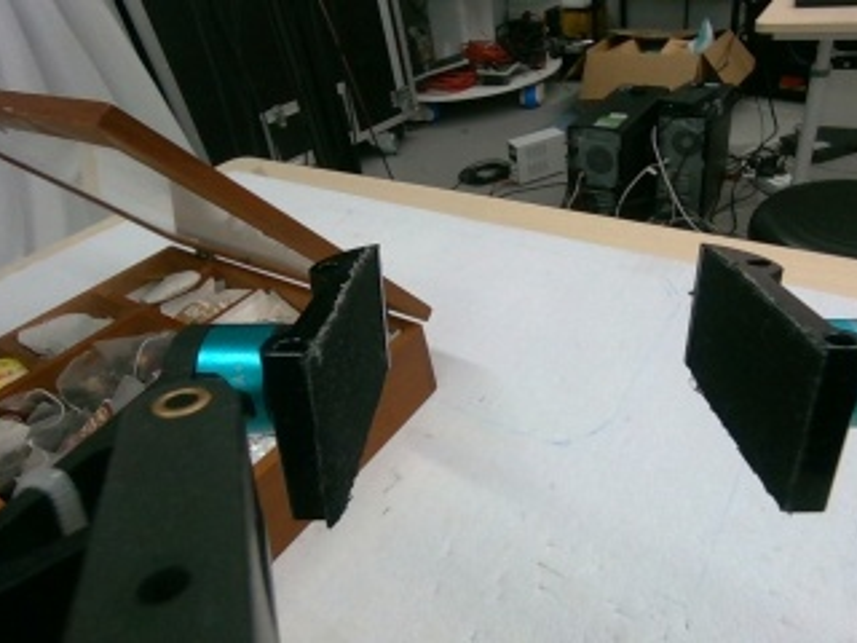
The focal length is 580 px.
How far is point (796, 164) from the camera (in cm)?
163.5
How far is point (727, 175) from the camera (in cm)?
194.6
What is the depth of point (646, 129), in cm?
168.3
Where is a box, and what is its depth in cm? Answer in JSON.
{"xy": [641, 57], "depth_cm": 241.1}
